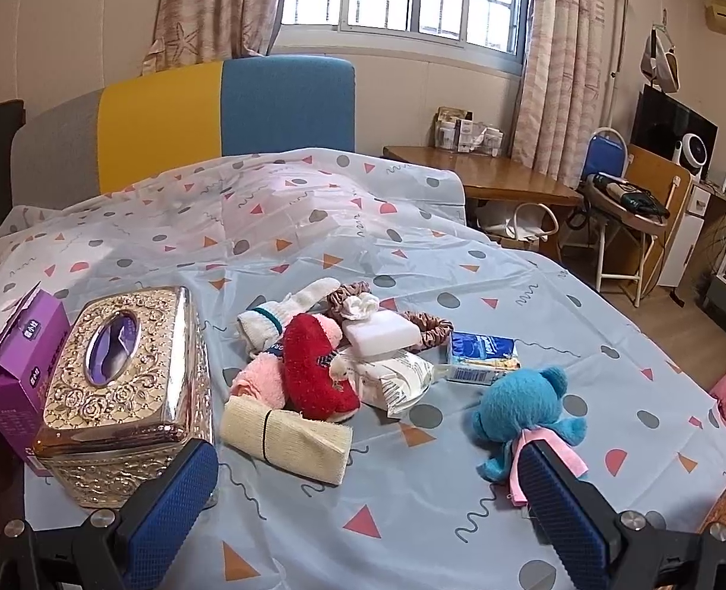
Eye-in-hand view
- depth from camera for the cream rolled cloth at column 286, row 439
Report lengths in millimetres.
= 248
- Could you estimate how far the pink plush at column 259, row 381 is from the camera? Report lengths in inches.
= 11.5
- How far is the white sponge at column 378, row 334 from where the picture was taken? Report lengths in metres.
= 0.333
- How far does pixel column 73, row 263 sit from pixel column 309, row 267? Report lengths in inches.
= 17.5
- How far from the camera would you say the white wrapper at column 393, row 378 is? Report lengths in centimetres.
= 32.0
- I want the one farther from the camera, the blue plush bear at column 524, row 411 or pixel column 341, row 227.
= pixel column 341, row 227
